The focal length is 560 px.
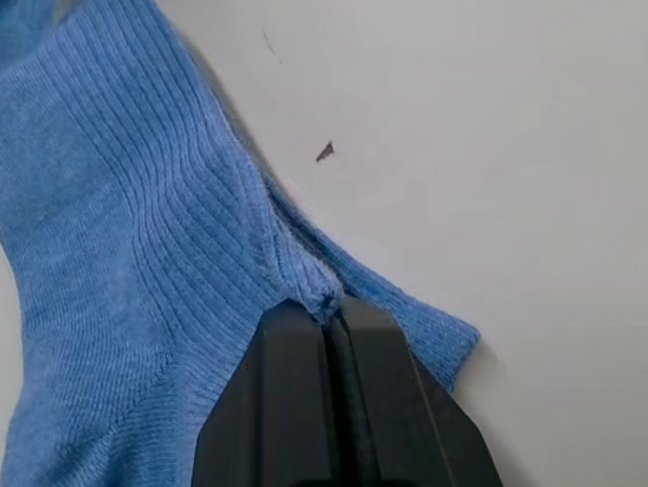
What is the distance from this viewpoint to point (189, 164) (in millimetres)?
126

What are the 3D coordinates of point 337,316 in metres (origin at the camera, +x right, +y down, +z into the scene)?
(0.002, 0.010, 0.080)

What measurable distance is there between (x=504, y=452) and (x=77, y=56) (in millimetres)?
146

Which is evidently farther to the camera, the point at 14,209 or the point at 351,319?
the point at 14,209

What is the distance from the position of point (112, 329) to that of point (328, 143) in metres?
0.07

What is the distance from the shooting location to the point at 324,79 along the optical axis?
15.2 centimetres

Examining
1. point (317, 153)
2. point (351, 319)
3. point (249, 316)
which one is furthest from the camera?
point (317, 153)

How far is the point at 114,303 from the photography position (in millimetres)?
121

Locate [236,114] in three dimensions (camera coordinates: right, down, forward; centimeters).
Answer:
(-2.4, -3.5, 15.1)

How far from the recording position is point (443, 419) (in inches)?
2.56

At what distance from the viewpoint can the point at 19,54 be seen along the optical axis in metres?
0.17

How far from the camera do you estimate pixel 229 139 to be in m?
0.12

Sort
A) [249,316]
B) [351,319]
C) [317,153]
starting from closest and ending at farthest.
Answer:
[351,319] → [249,316] → [317,153]

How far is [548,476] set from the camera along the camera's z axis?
0.332 feet

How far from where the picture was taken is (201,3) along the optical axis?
6.88 inches

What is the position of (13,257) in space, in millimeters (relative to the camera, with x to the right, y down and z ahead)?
(-84, 4, 143)

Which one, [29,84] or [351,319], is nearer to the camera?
[351,319]

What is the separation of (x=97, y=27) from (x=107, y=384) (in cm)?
10.1

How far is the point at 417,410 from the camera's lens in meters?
0.07

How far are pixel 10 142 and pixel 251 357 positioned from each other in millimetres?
123

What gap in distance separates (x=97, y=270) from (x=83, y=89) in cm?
5.5
